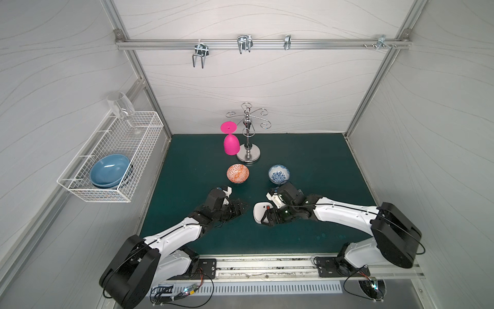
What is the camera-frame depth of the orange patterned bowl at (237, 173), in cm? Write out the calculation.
Opposite edges: (237, 163), (237, 183)
Real size ≈ 10.9 cm
Apparent size = 183 - 163 = 20 px
Focal length ≈ 190 px
Distance = focal length × real size / apparent size = 190 × 10.9 / 20 = 103.5 cm
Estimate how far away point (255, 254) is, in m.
0.793
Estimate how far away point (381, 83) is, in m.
0.962
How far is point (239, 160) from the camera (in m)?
1.096
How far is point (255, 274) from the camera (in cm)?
74.4
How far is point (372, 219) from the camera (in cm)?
46.8
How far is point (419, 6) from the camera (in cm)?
72.5
